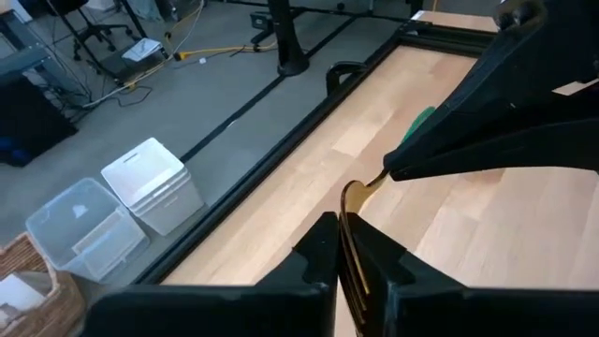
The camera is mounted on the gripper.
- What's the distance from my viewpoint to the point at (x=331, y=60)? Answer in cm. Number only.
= 247.1
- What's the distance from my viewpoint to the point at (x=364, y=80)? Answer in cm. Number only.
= 61.3
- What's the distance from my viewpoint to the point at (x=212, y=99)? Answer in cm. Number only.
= 236.5
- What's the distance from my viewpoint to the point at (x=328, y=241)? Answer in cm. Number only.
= 7.8
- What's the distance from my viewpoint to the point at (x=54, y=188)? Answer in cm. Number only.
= 191.3
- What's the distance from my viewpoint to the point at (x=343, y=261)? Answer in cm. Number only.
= 8.9
